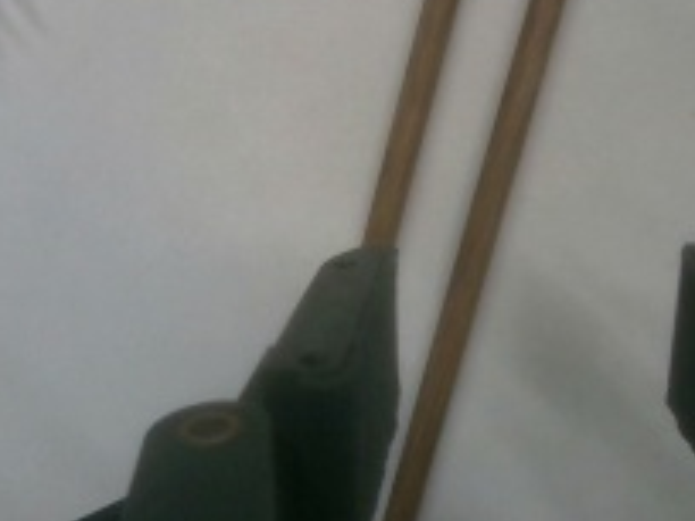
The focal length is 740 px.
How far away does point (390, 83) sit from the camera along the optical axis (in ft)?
0.48

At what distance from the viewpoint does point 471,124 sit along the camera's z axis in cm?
14.4

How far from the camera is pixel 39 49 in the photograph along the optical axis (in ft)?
0.54

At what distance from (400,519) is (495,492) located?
0.060 feet

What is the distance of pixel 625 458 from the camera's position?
0.431ft

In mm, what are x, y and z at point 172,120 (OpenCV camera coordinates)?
(-34, -28, 156)

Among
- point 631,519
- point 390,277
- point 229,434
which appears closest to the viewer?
point 229,434

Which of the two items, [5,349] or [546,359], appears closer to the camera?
[546,359]

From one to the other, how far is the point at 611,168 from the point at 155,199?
90mm

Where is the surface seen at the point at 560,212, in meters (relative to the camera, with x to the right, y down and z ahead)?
(0.041, -0.009, 0.138)

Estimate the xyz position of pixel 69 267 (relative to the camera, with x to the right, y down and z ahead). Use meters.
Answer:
(-0.054, 0.001, 0.156)

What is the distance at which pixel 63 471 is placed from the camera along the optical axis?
0.15 meters

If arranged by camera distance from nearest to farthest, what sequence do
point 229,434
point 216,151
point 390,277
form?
point 229,434 < point 390,277 < point 216,151

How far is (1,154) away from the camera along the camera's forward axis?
162mm

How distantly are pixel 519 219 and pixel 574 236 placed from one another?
0.01m

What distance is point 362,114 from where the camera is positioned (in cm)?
14.8

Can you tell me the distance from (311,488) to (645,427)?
83 millimetres

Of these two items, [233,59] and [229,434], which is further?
[233,59]

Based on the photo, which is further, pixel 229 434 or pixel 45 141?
pixel 45 141

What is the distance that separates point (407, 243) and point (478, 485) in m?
0.05

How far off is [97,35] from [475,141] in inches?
3.19

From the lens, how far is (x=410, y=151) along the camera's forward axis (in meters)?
0.14

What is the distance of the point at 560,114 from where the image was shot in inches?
5.52
